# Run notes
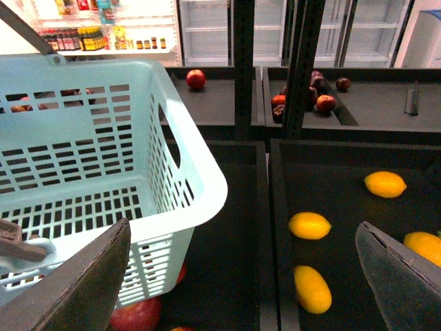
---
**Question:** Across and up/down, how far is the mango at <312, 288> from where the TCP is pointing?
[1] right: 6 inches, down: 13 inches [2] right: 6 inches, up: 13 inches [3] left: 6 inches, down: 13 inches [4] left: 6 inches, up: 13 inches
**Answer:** 1

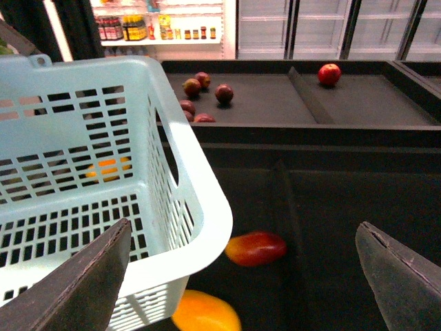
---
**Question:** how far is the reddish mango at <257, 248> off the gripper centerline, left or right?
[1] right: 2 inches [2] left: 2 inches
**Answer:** 1

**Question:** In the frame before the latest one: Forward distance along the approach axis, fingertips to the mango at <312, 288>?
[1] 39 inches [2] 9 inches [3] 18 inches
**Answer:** 2

